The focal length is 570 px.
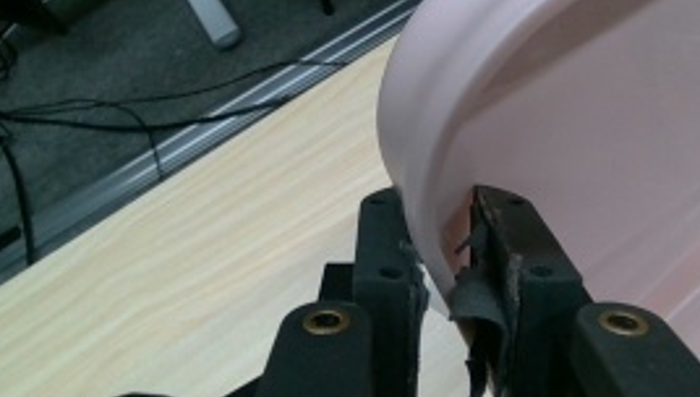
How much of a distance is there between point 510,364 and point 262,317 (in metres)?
0.292

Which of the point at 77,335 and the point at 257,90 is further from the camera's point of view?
the point at 257,90

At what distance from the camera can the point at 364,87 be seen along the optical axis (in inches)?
16.54

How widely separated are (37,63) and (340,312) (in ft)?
5.620

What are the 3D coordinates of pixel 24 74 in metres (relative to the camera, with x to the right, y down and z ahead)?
(-0.841, -0.322, 1.535)

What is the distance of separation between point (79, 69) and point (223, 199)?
1280 mm

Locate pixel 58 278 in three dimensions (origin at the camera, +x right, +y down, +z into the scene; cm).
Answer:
(-20.4, 5.6, 41.2)

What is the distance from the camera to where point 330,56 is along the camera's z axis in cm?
130.3

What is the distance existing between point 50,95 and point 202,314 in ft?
4.340

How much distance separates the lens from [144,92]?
1395 millimetres

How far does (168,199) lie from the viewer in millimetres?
420

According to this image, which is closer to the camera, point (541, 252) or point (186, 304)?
point (541, 252)

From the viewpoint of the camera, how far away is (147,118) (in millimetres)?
1353

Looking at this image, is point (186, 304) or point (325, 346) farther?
point (186, 304)

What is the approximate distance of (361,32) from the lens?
1314 millimetres

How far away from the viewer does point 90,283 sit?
40.3 centimetres

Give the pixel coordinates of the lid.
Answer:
(677, 90)

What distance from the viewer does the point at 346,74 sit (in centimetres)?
43.2
